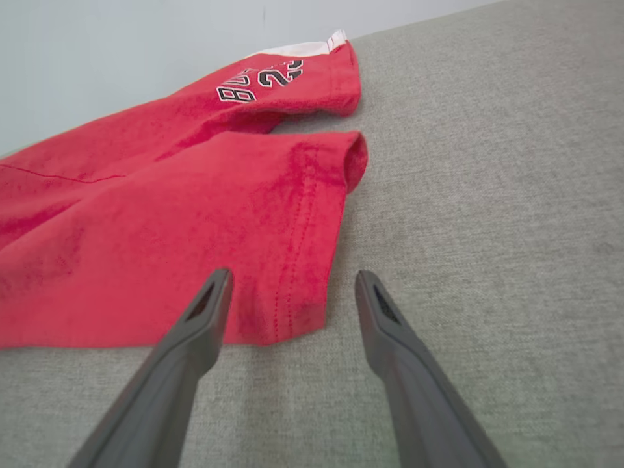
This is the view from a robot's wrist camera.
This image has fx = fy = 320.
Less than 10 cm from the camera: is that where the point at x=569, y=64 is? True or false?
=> False.
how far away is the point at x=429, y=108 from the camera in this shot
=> 18.2 cm.
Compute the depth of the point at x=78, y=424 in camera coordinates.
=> 11.7 cm.
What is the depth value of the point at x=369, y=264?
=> 12.9 cm.
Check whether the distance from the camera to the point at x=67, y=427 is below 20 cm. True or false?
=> True.
